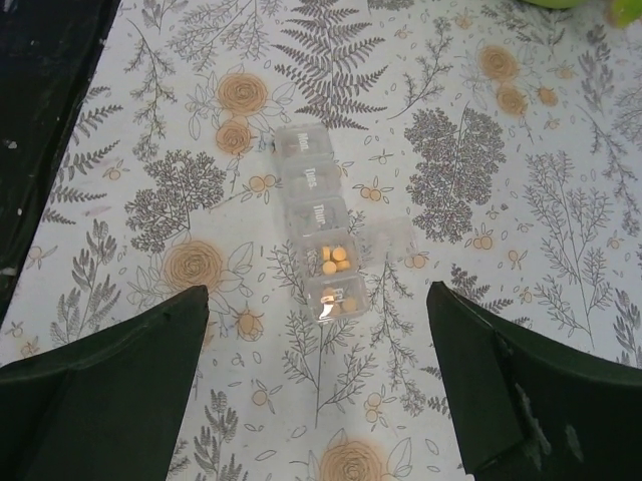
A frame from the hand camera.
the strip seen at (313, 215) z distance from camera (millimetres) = 271
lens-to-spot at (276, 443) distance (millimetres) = 249
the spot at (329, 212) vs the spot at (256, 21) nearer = spot at (329, 212)
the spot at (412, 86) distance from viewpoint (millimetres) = 342
